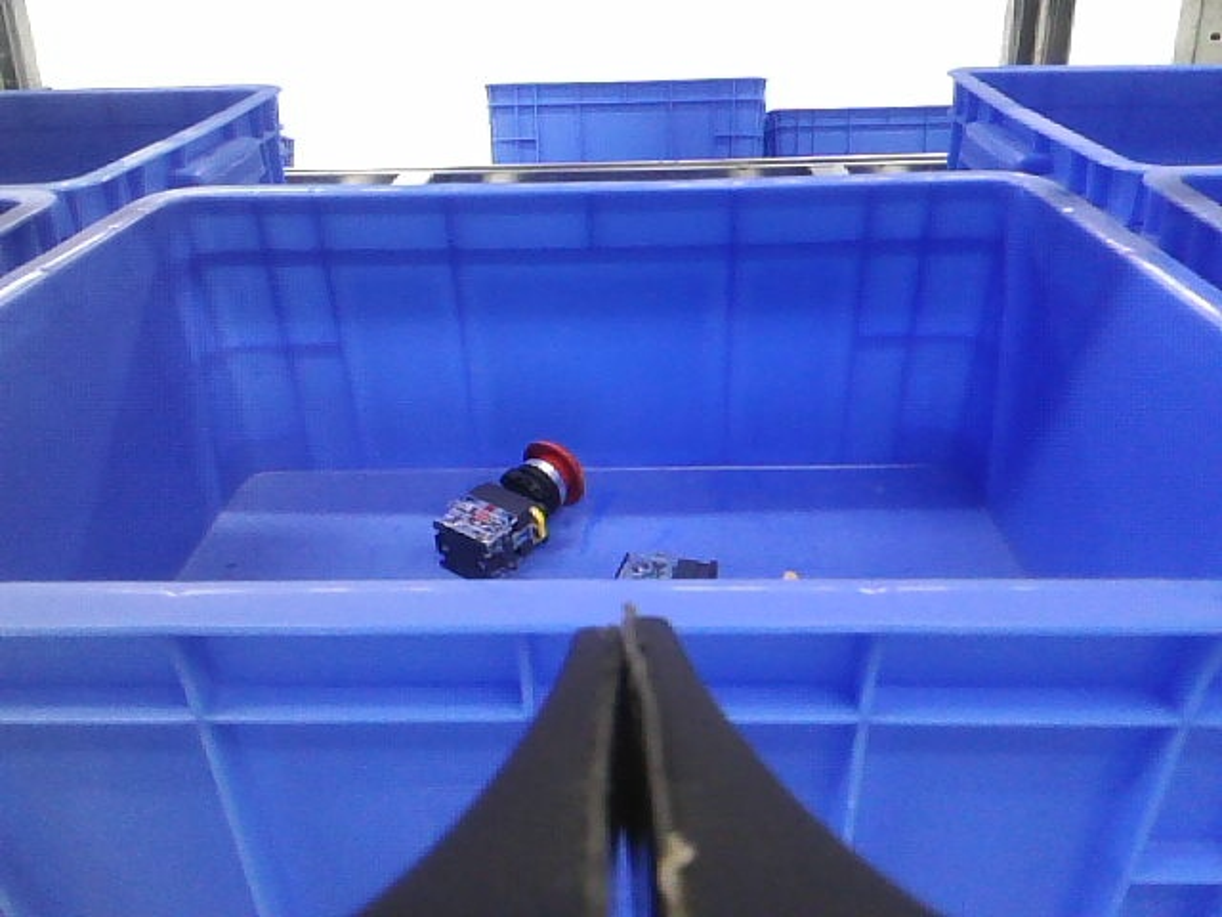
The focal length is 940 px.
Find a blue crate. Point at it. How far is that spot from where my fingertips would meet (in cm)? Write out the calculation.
Where the fingertips would meet: pixel (629, 694), depth: about 11.7 cm
Blue crate: pixel (663, 119), depth: about 146.0 cm
Forward = object depth - fingertip depth = 146.0 - 11.7 = 134.3 cm
Right of the fingertips: about 8.7 cm
Down from the fingertips: about -52.2 cm
Distance = sqrt(forward^2 + right^2 + down^2) = sqrt(134.3^2 + 8.7^2 + (-52.2)^2) = 144.4 cm
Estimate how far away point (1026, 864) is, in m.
0.22
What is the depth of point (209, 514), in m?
0.49
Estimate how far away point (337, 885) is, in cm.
23.2
